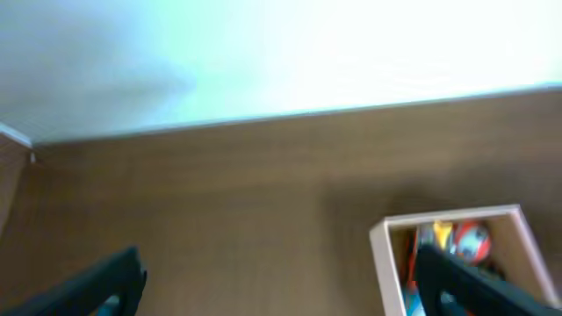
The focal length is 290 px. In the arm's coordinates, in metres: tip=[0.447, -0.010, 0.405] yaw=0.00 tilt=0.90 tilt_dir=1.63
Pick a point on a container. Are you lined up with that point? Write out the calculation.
Container: at (383, 263)
Going straight down, the gripper lands at: (299, 285)
Gap right in the picture ≈ 0.125 m
Gap up in the picture ≈ 0.028 m
Picture right, in the arm's axes = (cos(yaw), sin(yaw)) = (cos(0.00), sin(0.00)) = (1.000, 0.000)
Picture up, in the arm's axes = (-sin(yaw), cos(yaw)) = (0.000, 1.000)
Move = gap right × picture right + gap up × picture up = 0.125 × (1.000, 0.000) + 0.028 × (0.000, 1.000) = (0.125, 0.028) m
New position = tip + move = (0.447, -0.010) + (0.125, 0.028) = (0.572, 0.018) m
Distance to move = √(0.125² + 0.028²) = 0.128 m
Lined up (within 0.02 m)? 0.128 ≥ 0.02, so no
